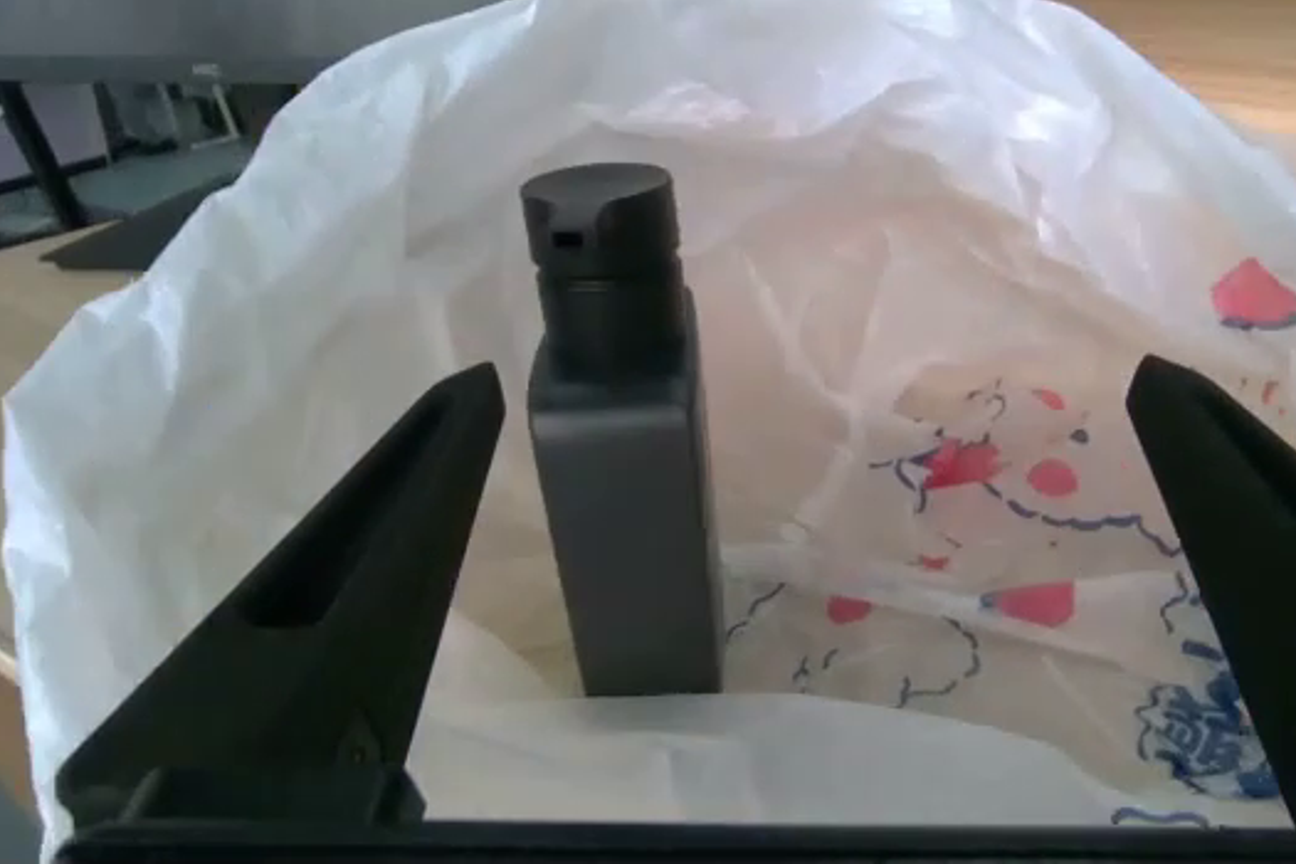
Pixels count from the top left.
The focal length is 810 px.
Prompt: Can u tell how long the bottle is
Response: 12.1 cm end to end.

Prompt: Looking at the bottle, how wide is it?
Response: I'd put it at 3.3 cm.

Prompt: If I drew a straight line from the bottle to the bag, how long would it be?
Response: Close to 18.0 cm.

